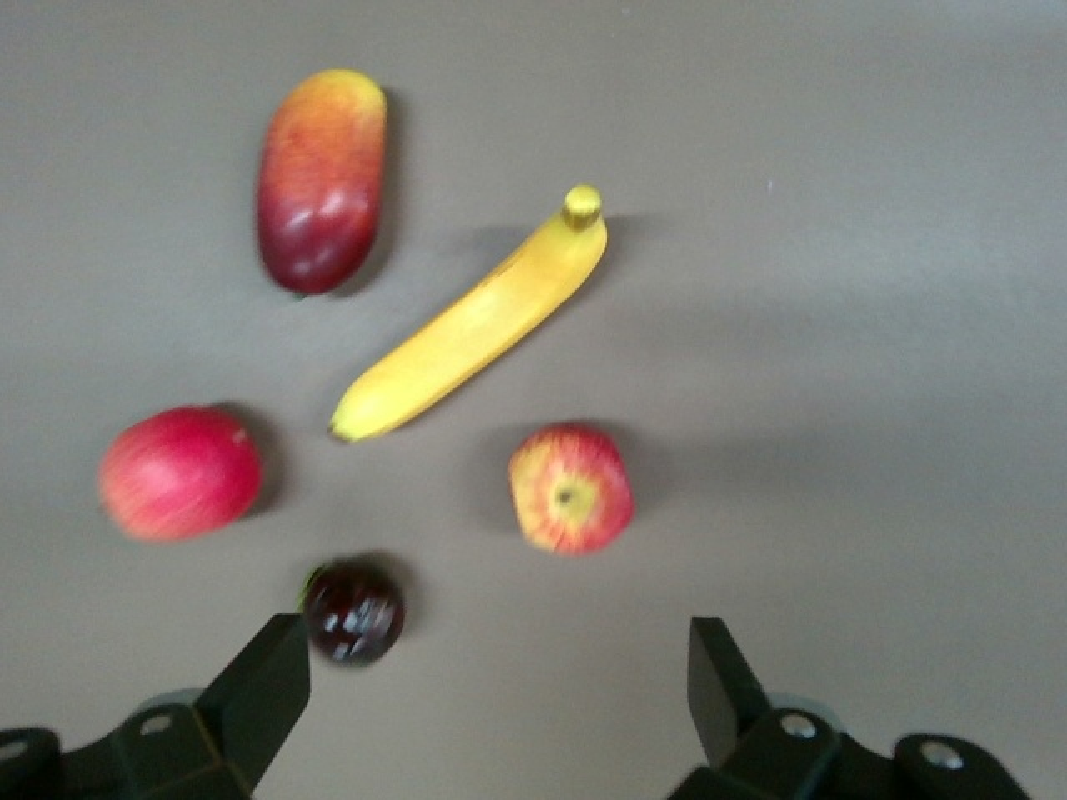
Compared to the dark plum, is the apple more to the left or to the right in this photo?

right

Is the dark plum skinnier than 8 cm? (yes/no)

yes

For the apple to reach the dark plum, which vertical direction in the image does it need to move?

down

